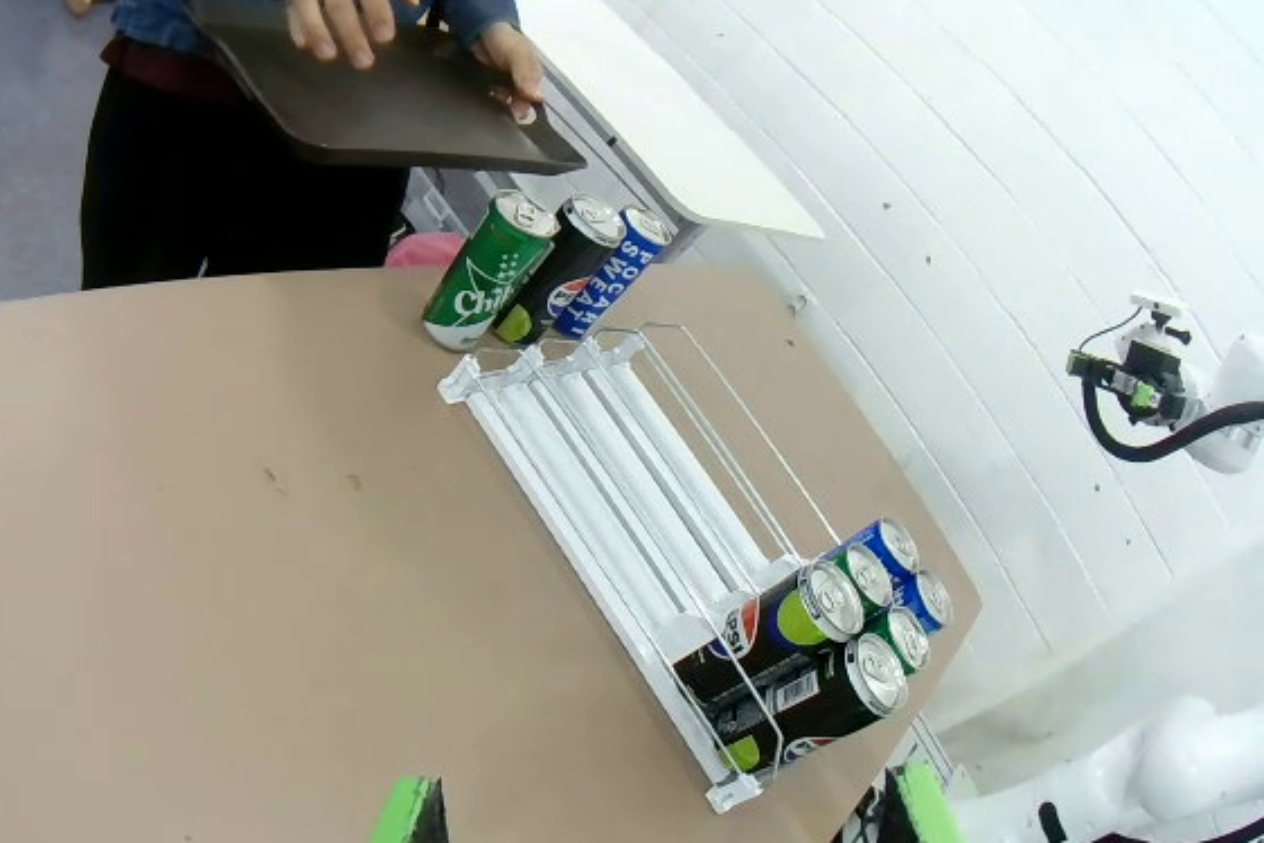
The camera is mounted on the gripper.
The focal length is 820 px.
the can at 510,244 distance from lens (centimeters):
55.2
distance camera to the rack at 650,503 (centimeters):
66.7
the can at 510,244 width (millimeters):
49
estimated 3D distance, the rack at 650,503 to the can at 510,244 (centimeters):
24.0
